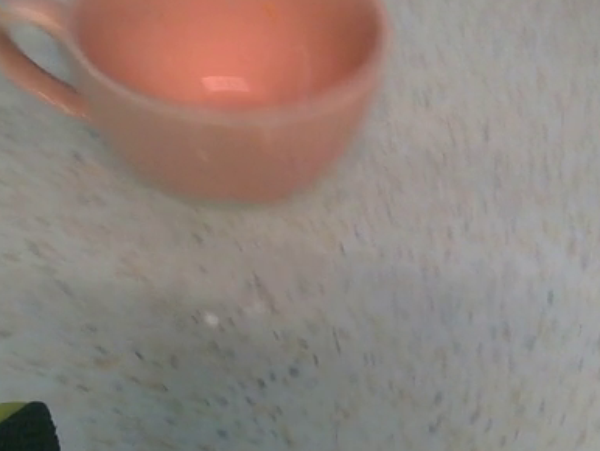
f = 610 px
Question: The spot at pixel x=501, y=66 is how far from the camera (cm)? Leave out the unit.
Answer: 34.6

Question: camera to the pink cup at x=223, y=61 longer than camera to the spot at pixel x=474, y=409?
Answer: Yes.

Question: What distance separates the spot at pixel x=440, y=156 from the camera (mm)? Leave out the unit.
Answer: 297

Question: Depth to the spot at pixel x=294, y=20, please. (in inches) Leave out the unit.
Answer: 10.5

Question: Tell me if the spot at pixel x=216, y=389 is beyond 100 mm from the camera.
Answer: Yes.

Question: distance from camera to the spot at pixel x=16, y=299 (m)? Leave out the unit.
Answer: 0.232

